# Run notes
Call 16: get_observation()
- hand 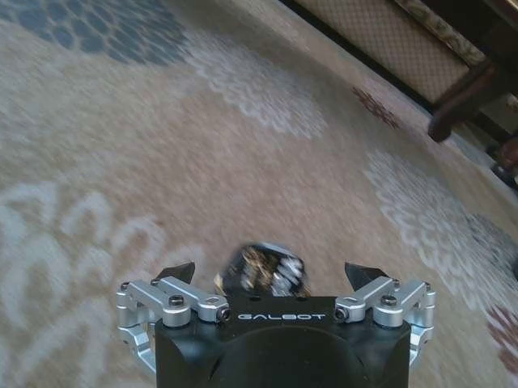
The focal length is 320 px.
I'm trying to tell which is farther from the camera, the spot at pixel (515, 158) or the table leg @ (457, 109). the spot at pixel (515, 158)
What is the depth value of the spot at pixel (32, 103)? about 12 inches
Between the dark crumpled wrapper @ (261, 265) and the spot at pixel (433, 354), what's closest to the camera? the dark crumpled wrapper @ (261, 265)
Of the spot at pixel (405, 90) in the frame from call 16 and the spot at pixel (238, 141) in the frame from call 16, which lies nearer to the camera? the spot at pixel (238, 141) in the frame from call 16
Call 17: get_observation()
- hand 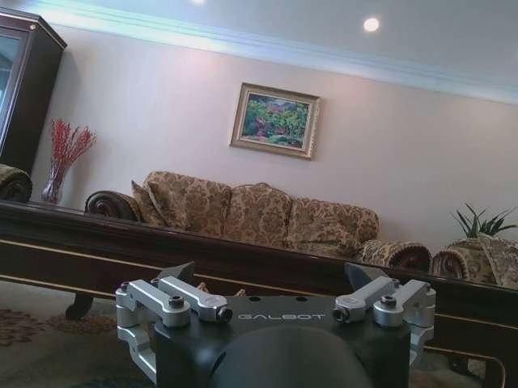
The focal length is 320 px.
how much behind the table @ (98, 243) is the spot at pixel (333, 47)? about 89 inches
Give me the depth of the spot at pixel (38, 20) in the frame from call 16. about 15 inches
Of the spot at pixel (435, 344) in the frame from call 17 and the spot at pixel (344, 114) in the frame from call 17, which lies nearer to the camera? the spot at pixel (435, 344) in the frame from call 17
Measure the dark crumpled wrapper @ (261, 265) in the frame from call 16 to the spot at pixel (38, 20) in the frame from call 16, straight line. about 16 inches
